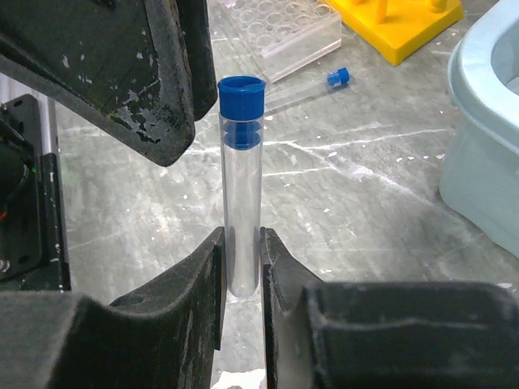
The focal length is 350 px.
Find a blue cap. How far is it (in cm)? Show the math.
Location: (240, 88)
Edges: (241, 76), (241, 120)
Span in pixels = 120 - 76 = 44 px
Real span ≈ 1.2 cm
Depth = focal length · real span / span in pixels = 350 · 1.2 / 44 = 9.5 cm
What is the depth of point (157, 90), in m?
0.076
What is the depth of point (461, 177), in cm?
20.6
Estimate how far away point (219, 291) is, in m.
0.112
